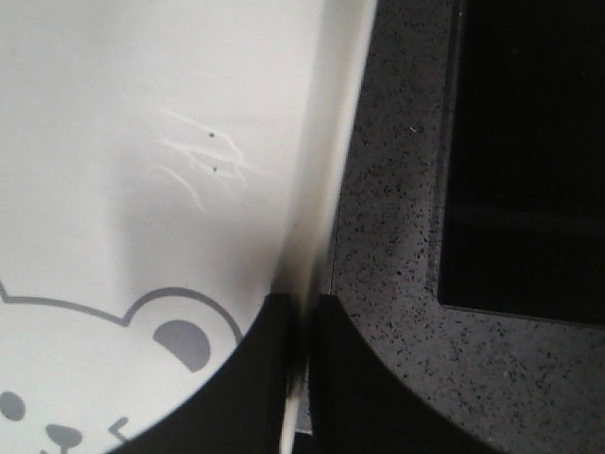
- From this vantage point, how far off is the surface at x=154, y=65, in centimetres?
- 12.3cm
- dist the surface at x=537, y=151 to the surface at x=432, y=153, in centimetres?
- 5.7cm
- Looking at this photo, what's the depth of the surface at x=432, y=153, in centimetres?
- 28.0cm
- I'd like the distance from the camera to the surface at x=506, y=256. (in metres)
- 0.265m
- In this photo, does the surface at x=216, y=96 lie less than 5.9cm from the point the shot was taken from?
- nope
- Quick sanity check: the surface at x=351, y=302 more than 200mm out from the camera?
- yep
